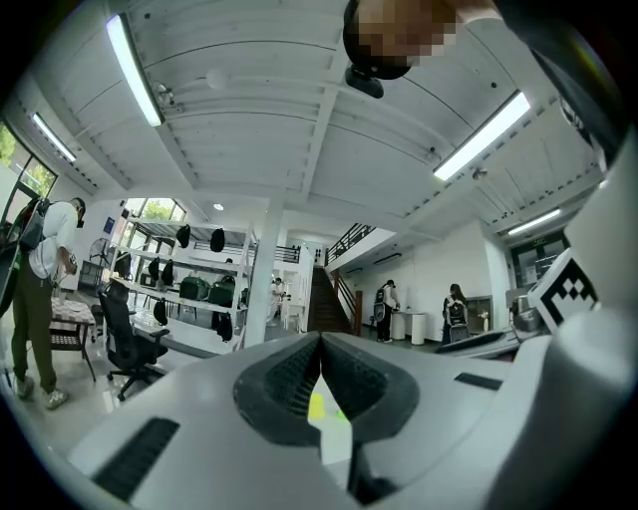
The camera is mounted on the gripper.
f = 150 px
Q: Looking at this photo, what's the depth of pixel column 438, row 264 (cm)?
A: 296.3
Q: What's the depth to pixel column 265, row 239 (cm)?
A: 205.8
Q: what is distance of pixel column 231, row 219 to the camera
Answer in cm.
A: 610.2
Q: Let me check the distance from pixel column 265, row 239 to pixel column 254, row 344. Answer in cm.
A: 140.5
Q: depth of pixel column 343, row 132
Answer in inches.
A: 54.0
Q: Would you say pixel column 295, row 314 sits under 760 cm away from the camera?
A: yes
